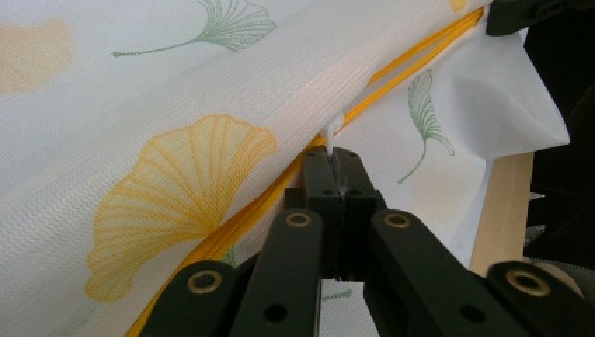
> How distant is the surface at x=396, y=129 from the surface at x=326, y=106? Reply in plain English.
In the real scene, the surface at x=326, y=106 and the surface at x=396, y=129 are separated by 3.2 inches, point to point.
> In terms of depth, which comes first from the camera: the zipper located at x=393, y=77 or the surface at x=96, y=114? Reply in plain English.
For the zipper located at x=393, y=77 versus the surface at x=96, y=114, closer to the camera is the surface at x=96, y=114.
> Could you check which is nearer to the camera, the surface at x=232, y=47 or the surface at x=285, y=69? Reply in plain English.
In the comparison between the surface at x=232, y=47 and the surface at x=285, y=69, the closer to the camera is the surface at x=285, y=69.
> Need depth of the surface at x=396, y=129 from the camera. Reply in plain English.
Seen from the camera, the surface at x=396, y=129 lies at a depth of 6.6 inches.
